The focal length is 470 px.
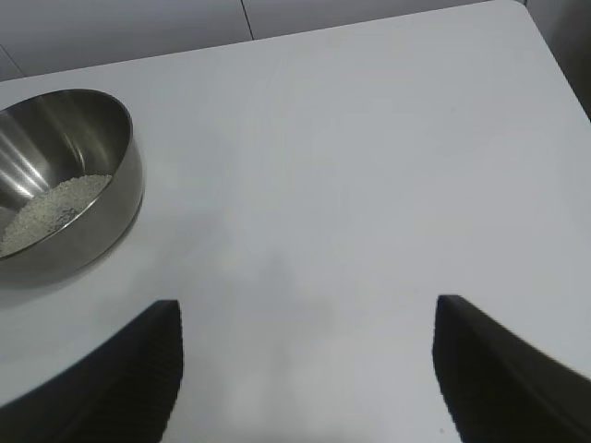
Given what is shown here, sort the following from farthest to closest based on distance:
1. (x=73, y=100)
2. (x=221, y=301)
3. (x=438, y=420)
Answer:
(x=73, y=100), (x=221, y=301), (x=438, y=420)

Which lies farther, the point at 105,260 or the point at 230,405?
the point at 105,260

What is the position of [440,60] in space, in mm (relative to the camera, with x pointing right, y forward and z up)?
(157, 526, 167)

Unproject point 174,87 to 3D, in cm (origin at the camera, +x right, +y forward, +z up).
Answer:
(-14.9, 57.5, 15.0)

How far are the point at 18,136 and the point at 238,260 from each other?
0.261m

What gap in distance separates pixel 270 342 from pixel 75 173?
0.288m

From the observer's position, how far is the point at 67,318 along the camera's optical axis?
382 mm

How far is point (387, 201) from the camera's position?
0.412 meters

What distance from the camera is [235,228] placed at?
1.374 ft

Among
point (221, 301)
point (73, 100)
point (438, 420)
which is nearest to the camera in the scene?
point (438, 420)

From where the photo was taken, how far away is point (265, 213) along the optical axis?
425mm

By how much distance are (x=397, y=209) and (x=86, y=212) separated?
249mm

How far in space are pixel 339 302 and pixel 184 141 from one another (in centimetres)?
25.6

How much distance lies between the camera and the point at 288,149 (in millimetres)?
474

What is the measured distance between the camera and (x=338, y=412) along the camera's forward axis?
1.008 feet

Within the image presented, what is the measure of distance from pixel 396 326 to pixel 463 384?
0.241 metres

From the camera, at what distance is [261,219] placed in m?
0.421

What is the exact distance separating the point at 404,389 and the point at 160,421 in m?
0.238

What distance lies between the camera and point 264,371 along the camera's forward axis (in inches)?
13.04

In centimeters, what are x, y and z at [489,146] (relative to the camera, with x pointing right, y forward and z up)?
(17.4, 43.4, 5.9)

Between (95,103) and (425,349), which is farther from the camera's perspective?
(95,103)

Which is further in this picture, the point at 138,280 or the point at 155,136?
the point at 155,136

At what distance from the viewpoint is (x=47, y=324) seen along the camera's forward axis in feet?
1.250
